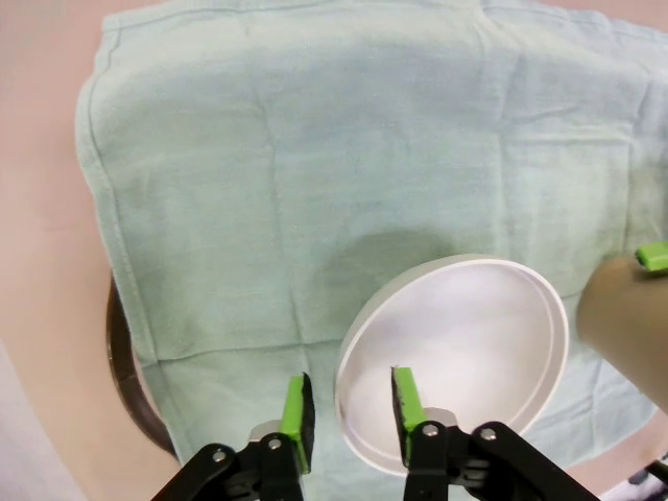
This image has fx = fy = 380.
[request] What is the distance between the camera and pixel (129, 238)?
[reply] ~0.164 meters
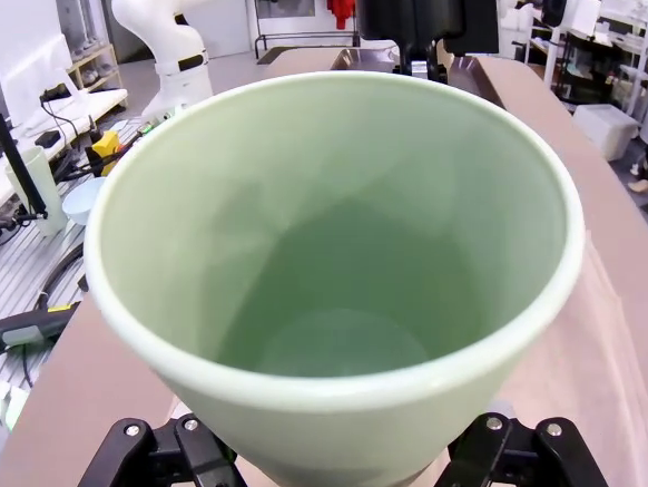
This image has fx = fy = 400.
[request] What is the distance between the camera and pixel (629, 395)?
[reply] ~0.225 meters
